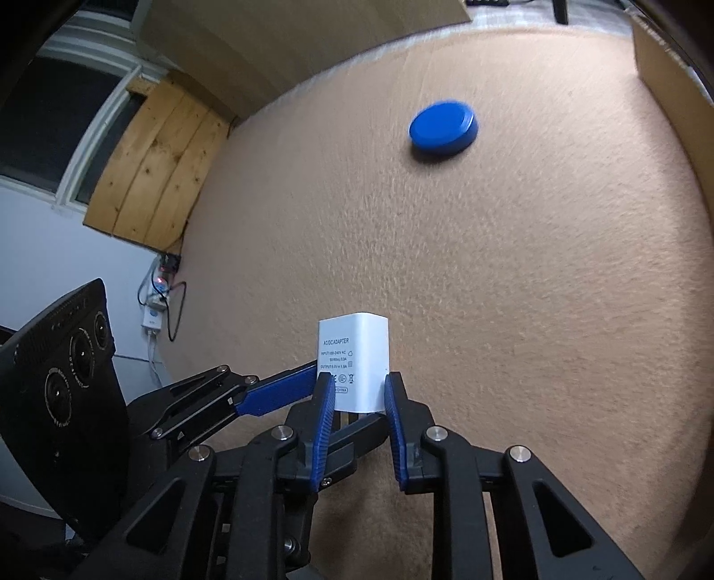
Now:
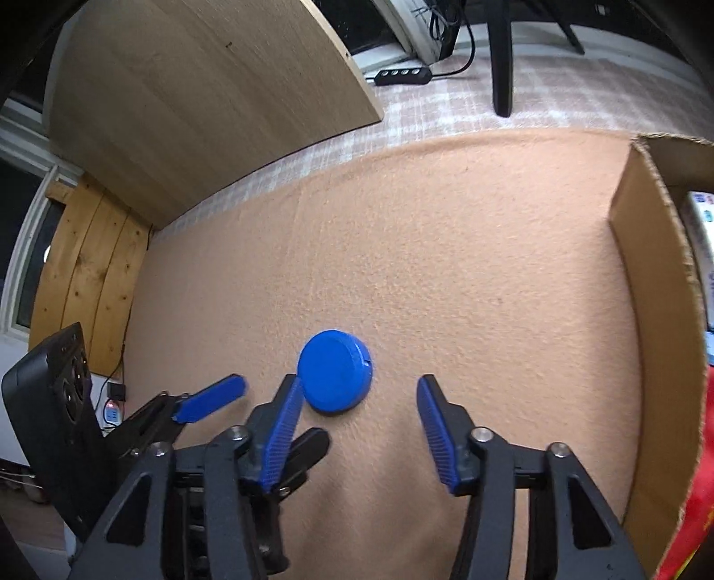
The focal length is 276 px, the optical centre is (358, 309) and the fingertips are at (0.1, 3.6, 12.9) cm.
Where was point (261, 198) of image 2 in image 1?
[367, 63]
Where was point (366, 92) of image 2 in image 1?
[460, 2]
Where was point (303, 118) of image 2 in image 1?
[408, 12]
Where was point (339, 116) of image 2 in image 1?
[438, 12]
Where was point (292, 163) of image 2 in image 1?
[396, 45]
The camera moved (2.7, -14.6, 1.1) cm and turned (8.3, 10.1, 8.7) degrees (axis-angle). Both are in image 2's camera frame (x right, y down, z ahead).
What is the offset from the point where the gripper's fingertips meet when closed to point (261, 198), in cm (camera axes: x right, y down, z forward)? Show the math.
Same point in image 1: (367, 63)
Lens distortion: too large to triangulate
Depth by eye ≈ 26.9 cm
Right of the camera ≈ -10.5 cm
Down from the camera ≈ -12.1 cm
Offset = (right, down, depth) - fingertips = (-10.5, -12.1, 26.9) - (0.1, 3.6, 12.9) = (-10.6, -15.7, 14.0) cm
Would the fingertips close on that exact spot? no
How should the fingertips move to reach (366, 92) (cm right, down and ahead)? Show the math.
Same point in image 1: (460, 2)
Lens distortion: too large to triangulate
Depth by eye ≈ 18.8 cm
Right of the camera ≈ 0.7 cm
Down from the camera ≈ -19.2 cm
Offset = (right, down, depth) - fingertips = (0.7, -19.2, 18.8) - (0.1, 3.6, 12.9) = (0.6, -22.8, 5.9) cm
Would the fingertips close on that exact spot? no
